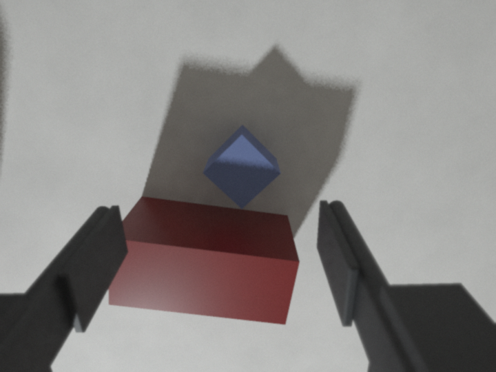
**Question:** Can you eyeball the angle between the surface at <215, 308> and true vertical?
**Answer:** 90°

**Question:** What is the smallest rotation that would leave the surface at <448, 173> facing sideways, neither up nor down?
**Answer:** 90°

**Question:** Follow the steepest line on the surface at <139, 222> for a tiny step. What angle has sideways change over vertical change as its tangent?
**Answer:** 0°

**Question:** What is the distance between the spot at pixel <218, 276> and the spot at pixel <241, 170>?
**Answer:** 60 millimetres

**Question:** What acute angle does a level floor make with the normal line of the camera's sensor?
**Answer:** 70°

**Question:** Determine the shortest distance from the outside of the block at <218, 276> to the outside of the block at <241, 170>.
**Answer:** 14 millimetres

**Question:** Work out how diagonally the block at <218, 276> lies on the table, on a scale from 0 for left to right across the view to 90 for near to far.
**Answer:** 8°

